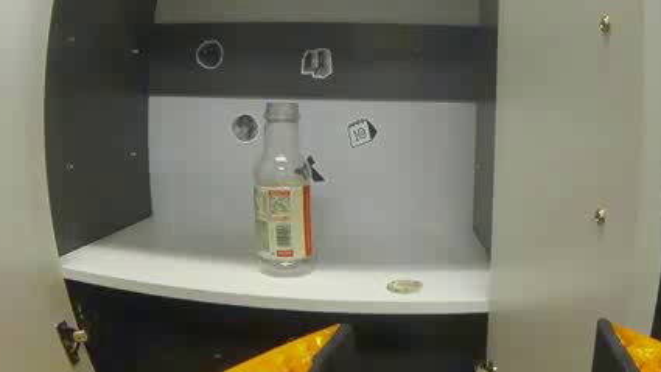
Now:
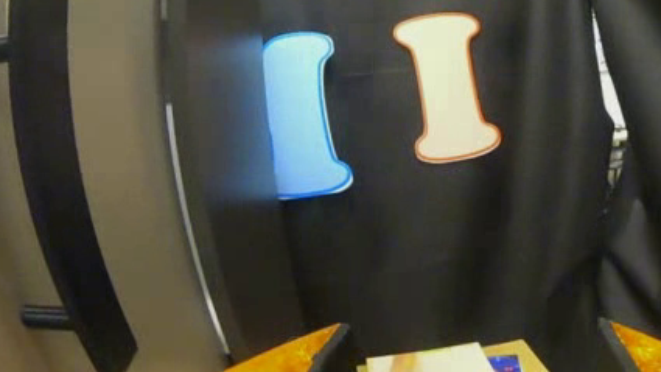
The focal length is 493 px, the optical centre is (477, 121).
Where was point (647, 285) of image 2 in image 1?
out of view
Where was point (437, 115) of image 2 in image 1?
hidden
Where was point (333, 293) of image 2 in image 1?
hidden
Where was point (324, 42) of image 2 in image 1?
hidden
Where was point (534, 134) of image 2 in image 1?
out of view
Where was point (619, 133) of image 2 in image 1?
out of view
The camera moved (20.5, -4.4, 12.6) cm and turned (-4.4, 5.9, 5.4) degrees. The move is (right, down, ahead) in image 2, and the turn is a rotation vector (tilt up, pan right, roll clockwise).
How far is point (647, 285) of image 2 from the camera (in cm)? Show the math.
Same point in image 1: out of view, so can't triangulate
Depth ≈ 89.1 cm
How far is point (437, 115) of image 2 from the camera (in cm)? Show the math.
Same point in image 1: hidden, so can't triangulate
Depth ≈ 93.9 cm
